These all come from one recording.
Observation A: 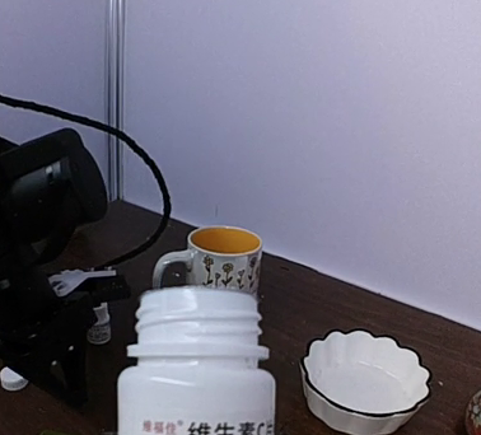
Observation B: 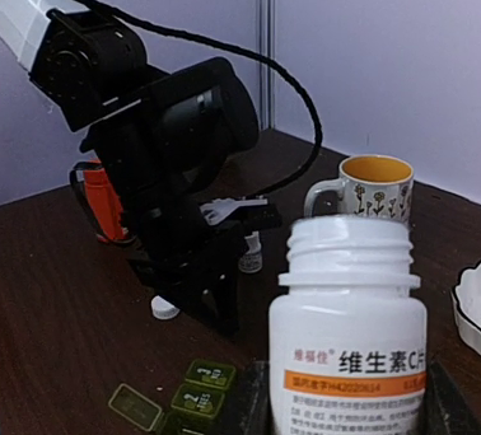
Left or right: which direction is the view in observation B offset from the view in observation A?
left
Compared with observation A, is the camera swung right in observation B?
no
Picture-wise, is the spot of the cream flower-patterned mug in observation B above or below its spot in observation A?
above
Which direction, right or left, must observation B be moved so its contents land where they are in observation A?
left
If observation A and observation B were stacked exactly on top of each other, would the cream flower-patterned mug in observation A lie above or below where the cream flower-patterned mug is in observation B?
below
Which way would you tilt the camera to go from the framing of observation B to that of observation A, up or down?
up
